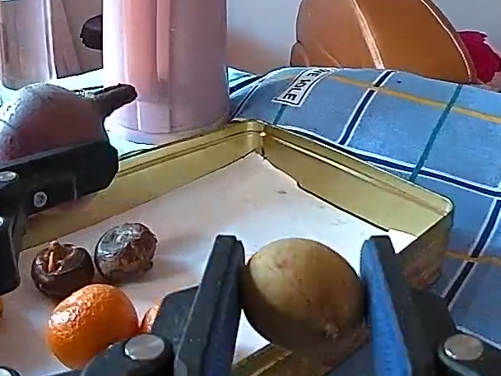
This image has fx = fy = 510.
The yellow-brown oval fruit at (303, 294) less wide than 15 millimeters? (Y/N) N.
Distance of the yellow-brown oval fruit at (303, 294) from the lens? Approx. 103 millimeters.
The yellow-brown oval fruit at (303, 294) to the tray at (239, 169), how far? Approx. 320 millimeters.
Depth reading at the tray at (239, 169)? Approx. 419 millimeters.
